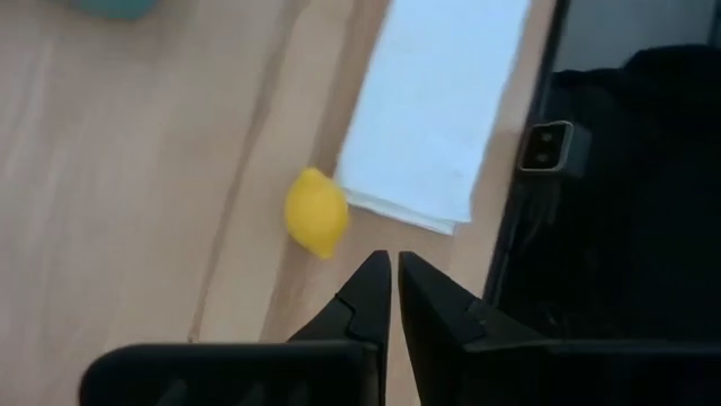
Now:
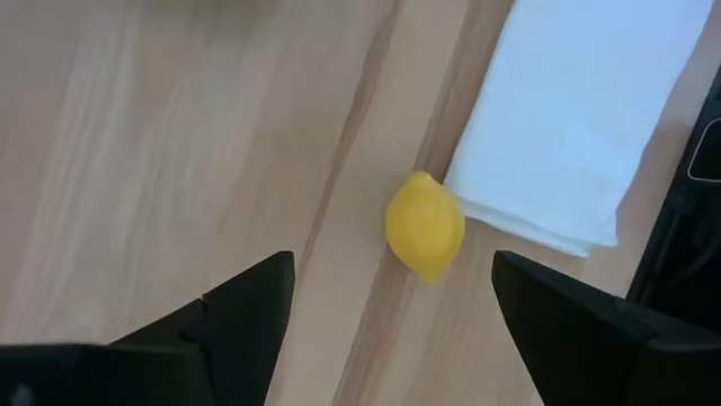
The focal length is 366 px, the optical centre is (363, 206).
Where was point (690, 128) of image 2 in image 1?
[519, 134]
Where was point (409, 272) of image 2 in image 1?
[308, 252]
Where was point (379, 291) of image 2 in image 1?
[284, 272]
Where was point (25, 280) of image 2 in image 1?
out of view
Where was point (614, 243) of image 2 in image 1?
[469, 220]
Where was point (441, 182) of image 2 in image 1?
[329, 176]
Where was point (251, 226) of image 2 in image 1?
[165, 219]
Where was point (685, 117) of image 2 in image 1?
[514, 127]
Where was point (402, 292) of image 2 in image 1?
[305, 272]
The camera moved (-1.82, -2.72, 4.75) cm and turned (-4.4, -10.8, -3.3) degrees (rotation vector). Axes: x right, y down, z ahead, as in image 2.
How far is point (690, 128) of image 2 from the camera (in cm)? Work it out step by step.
Same point in image 1: (519, 134)
Lens distortion: small
With the camera's turn undone = (519, 134) rotated by (4.4, 10.8, 3.3) degrees = (618, 107)
Parallax in x = 618 - 690 = -72 px
Pixels from centre = 618 - 363 = 255 px
Depth = (focal length * move right - pixels from centre * move ahead) / parallax = (366 * (-1.82) - 255 * 4.75) / (-72) = (-666.12 - 1211.25) / (-72) = -1877.37 / (-72) = 26.1 cm
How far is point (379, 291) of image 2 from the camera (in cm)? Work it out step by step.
Same point in image 1: (284, 272)
Lens distortion: small
With the camera's turn undone = (284, 272) rotated by (4.4, 10.8, 3.3) degrees = (352, 240)
Parallax in y = 240 - 291 = -51 px
Pixels from centre = 240 - 206 = 34 px
Depth = (focal length * move down - pixels from centre * move ahead) / parallax = (366 * (-2.72) - 34 * 4.75) / (-51) = (-995.52 - 161.5) / (-51) = -1157.02 / (-51) = 22.7 cm
